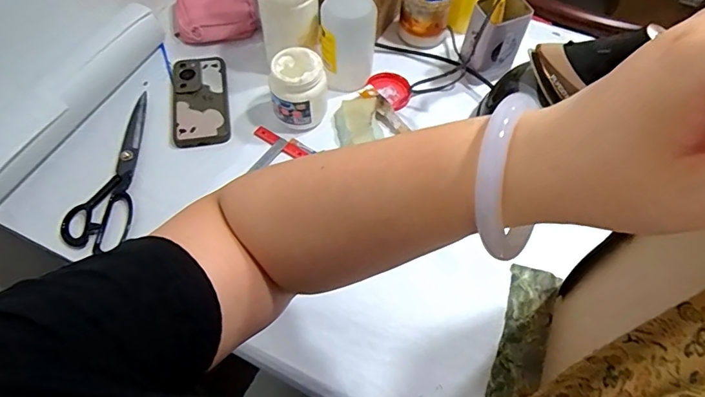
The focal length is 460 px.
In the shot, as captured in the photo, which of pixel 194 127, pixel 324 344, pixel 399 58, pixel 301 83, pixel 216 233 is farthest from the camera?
pixel 399 58

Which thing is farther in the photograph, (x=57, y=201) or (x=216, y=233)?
(x=57, y=201)

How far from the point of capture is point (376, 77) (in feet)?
2.325

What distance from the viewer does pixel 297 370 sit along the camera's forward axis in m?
0.484

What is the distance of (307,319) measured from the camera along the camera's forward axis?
1.669 ft

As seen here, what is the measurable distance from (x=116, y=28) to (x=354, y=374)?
59.0 cm

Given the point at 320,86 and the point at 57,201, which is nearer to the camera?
the point at 320,86

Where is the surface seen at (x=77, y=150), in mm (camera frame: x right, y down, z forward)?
(-399, -69, 663)

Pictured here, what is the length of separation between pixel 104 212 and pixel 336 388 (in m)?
0.367

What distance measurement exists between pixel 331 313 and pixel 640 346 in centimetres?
30.9

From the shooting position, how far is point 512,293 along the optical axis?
0.541 m

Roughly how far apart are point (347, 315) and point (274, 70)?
329 mm

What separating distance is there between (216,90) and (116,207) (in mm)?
222

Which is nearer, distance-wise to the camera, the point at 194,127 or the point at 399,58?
the point at 194,127

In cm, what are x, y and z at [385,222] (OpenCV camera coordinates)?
(1.8, 1.3, 25.4)

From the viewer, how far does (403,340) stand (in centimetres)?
51.0

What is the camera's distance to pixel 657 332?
0.270 meters

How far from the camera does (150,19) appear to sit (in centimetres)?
71.1

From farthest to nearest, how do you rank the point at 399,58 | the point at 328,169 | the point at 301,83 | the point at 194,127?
the point at 399,58, the point at 194,127, the point at 301,83, the point at 328,169

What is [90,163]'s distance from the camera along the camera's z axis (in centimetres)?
69.2

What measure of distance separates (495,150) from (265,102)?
533 mm

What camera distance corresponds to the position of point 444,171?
0.746 feet

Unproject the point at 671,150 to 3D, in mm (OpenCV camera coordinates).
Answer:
(106, -16, 152)
